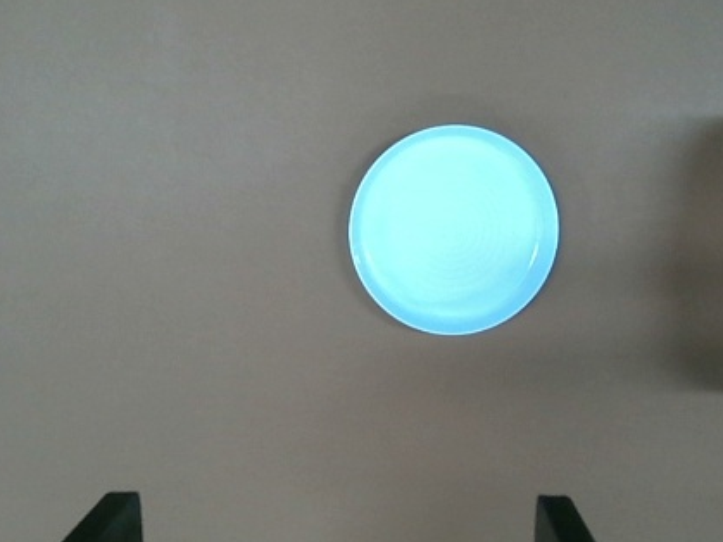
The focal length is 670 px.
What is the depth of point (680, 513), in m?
0.65
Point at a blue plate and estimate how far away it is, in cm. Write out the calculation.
Position in the image: (452, 228)
Endpoints: (380, 304), (527, 156)
Size in the image = sqrt((527 - 380)^2 + (304 - 156)^2) = 209 px
Actual size: about 18.5 cm
Distance from the camera = focal length * actual size / size in the image = 670 * 18.5 / 209 = 59.3 cm
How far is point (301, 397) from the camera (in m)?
0.63
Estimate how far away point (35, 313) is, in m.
0.61
